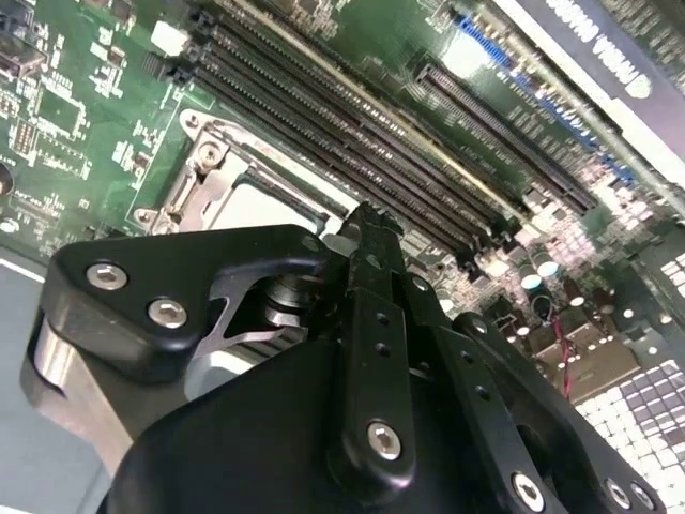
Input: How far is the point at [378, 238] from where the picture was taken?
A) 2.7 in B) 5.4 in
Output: B) 5.4 in
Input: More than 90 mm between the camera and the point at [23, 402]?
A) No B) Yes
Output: B) Yes
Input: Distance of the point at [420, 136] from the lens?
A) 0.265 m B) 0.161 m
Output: B) 0.161 m
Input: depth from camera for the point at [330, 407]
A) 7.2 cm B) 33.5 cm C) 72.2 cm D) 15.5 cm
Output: A) 7.2 cm
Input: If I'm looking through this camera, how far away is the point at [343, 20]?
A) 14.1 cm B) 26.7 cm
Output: A) 14.1 cm
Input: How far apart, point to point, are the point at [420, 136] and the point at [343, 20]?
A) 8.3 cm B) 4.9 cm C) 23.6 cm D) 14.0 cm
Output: B) 4.9 cm
